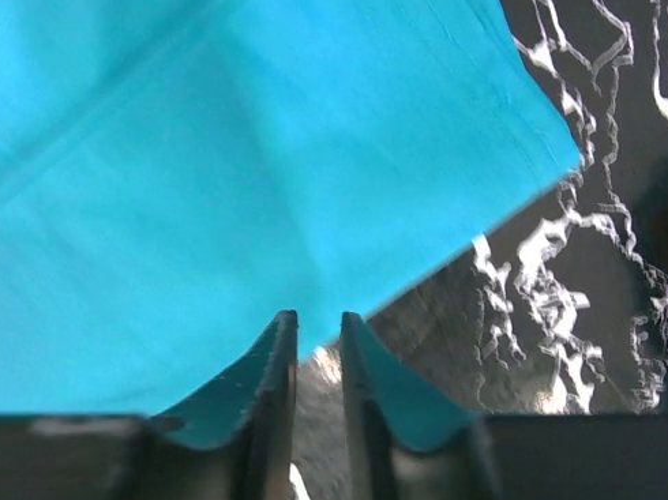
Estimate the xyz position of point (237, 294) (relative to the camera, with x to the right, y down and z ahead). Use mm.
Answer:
(-34, 16, 186)

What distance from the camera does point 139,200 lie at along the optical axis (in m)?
0.173

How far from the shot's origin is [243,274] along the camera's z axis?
185mm

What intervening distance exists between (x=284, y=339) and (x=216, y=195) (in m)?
0.073

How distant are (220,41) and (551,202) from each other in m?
0.137

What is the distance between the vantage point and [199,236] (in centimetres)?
17.9

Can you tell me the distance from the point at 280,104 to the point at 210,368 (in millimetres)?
95

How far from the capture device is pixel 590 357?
231 mm

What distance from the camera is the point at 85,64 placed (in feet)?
0.529

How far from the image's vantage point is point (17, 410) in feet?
0.584

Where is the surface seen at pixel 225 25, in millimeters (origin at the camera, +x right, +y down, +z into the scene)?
(-34, -70, 167)

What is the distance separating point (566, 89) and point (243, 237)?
0.434ft

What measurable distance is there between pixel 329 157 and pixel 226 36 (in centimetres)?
5.0

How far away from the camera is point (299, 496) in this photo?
0.214 metres

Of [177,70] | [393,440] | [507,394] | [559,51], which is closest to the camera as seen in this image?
[393,440]

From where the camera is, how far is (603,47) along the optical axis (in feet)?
0.660

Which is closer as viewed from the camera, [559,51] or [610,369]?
[559,51]

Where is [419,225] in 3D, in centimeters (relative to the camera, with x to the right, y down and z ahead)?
(3.0, -0.9, 19.1)

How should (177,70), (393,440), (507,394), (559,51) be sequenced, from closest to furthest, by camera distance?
(393,440) < (177,70) < (559,51) < (507,394)

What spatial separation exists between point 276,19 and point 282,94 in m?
0.023

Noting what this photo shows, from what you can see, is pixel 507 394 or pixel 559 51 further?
pixel 507 394

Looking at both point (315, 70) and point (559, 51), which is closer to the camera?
point (315, 70)

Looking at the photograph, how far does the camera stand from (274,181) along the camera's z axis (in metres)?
0.180
